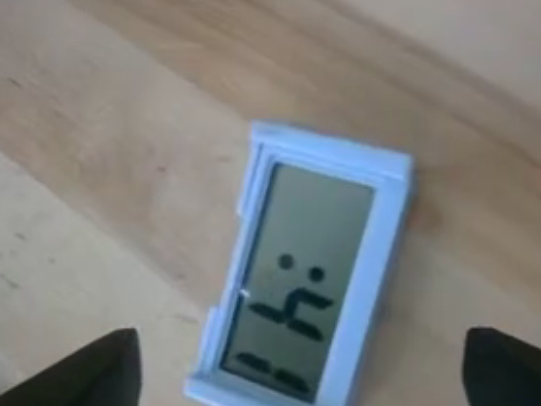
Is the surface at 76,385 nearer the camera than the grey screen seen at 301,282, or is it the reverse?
That's the surface at 76,385.
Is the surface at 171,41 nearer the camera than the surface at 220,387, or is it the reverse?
That's the surface at 220,387.
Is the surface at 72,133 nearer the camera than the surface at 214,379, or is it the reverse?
That's the surface at 214,379.
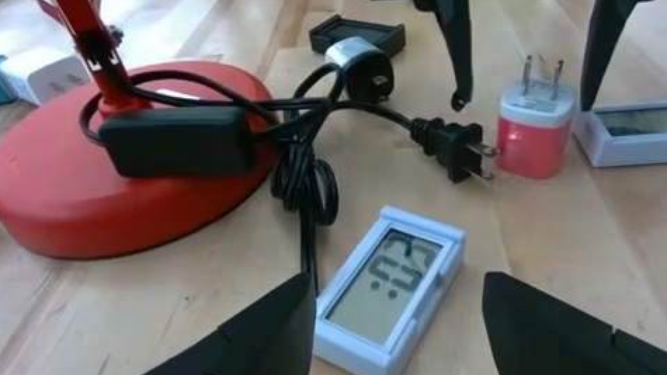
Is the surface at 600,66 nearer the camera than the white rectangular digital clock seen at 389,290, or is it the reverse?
That's the white rectangular digital clock seen at 389,290.
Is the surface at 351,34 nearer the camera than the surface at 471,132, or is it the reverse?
That's the surface at 471,132.
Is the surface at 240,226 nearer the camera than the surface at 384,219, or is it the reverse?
That's the surface at 384,219.
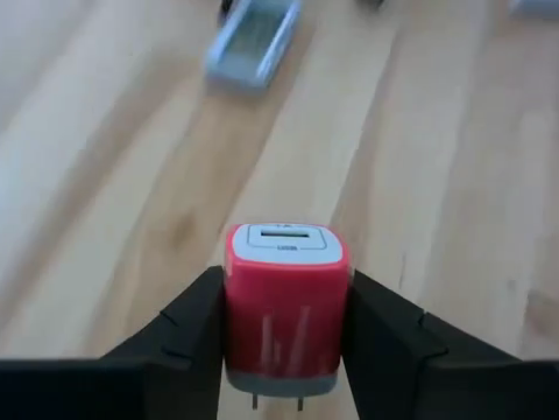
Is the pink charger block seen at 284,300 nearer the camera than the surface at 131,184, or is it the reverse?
That's the pink charger block seen at 284,300.
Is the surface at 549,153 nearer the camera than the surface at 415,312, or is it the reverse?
That's the surface at 415,312.
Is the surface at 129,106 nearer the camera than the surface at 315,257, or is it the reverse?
That's the surface at 315,257.
